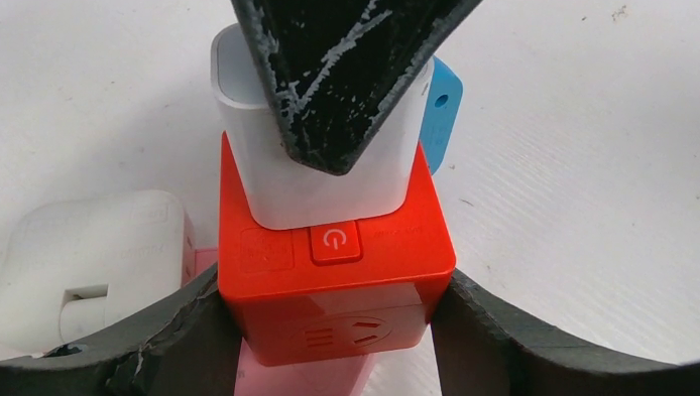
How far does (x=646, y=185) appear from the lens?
217 mm

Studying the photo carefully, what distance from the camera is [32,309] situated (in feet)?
0.48

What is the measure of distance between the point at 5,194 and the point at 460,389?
22.6cm

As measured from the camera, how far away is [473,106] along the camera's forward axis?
23.7cm

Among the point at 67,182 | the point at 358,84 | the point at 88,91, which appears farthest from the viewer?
the point at 88,91

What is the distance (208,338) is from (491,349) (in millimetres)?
63

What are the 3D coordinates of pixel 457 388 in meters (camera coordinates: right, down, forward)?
(0.026, 0.047, 0.106)

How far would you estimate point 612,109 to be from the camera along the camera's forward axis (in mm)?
238

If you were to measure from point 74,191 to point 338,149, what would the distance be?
0.18 metres

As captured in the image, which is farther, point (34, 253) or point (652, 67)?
point (652, 67)

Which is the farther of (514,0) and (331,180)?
(514,0)

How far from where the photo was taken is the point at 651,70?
0.824 ft

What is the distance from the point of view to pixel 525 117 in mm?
234

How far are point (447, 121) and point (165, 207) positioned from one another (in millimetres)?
114

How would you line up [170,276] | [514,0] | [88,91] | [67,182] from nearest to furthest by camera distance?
[170,276], [67,182], [88,91], [514,0]

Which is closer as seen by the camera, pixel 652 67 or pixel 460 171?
pixel 460 171

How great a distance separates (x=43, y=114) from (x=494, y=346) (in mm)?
253

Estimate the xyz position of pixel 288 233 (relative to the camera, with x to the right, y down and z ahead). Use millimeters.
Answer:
(-15, 9, 110)

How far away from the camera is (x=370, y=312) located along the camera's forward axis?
0.376 ft

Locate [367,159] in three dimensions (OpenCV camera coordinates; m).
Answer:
(0.004, -0.008, 0.096)

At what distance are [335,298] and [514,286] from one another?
0.384 feet

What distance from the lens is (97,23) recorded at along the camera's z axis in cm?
26.0

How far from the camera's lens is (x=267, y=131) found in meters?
0.09
